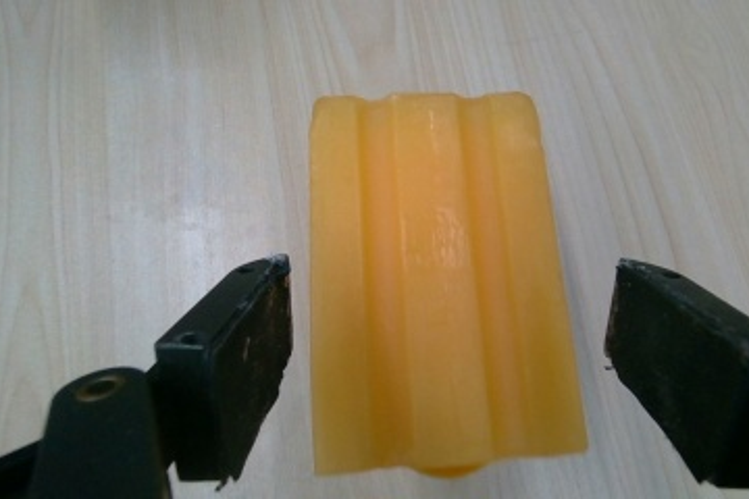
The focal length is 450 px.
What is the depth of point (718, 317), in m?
0.071
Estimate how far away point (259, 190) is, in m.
0.222
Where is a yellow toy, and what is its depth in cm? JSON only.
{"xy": [437, 281], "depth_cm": 12.4}
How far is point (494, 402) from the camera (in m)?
0.118
